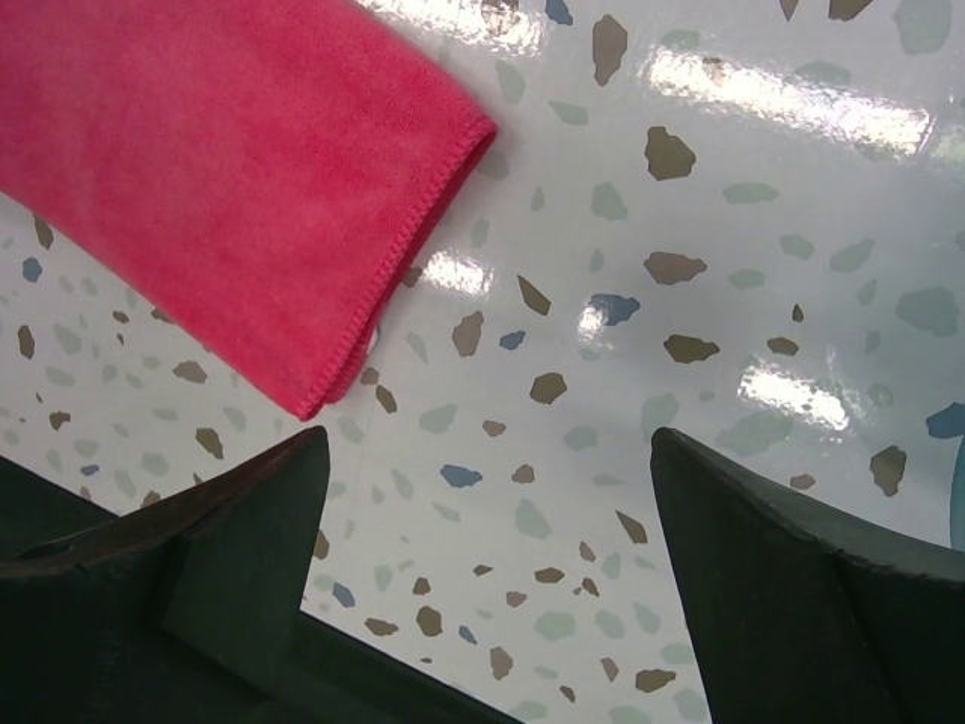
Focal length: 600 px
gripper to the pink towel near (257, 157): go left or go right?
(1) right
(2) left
2
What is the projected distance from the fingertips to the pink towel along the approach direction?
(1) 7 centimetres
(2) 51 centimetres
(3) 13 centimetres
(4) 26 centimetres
3
